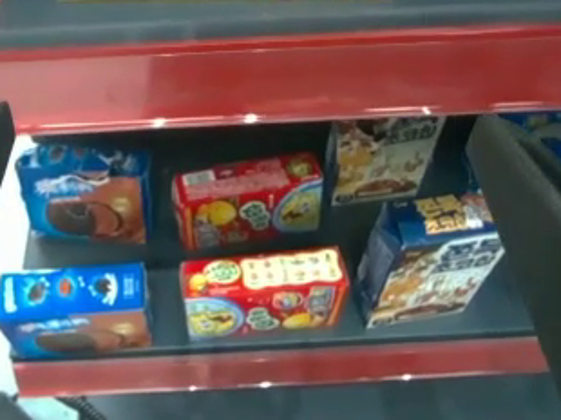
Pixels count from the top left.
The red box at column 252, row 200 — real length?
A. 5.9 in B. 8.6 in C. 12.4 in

A

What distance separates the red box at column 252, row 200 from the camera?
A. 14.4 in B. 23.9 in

B

